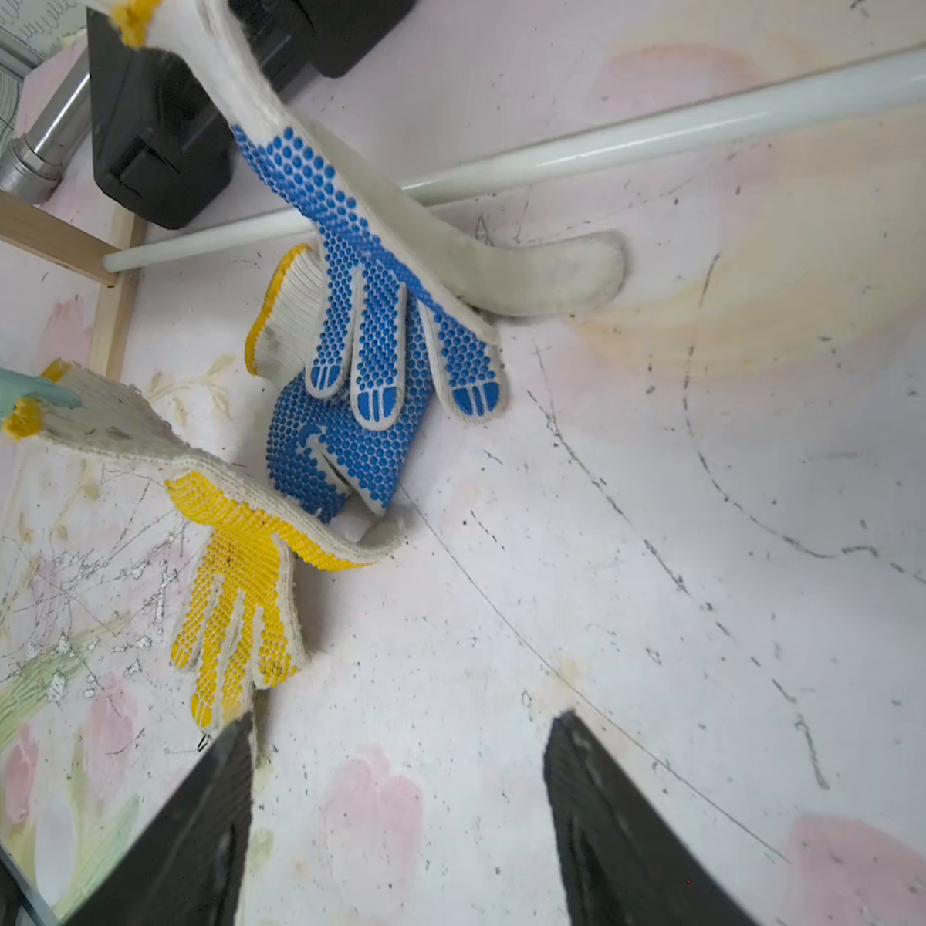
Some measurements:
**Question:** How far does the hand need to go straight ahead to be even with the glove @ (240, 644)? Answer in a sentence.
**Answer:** The fingertips would draw level with the glove @ (240, 644) after a forward move of 14.0 cm.

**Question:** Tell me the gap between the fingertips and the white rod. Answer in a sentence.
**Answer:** Right now, the white rod is 21.9 cm from the gripper tips.

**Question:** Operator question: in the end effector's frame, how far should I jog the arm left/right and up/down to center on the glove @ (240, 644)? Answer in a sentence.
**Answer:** To line the gripper up with the glove @ (240, 644) in its own frame, it should move 8.4 cm to the left and 11.9 cm down.

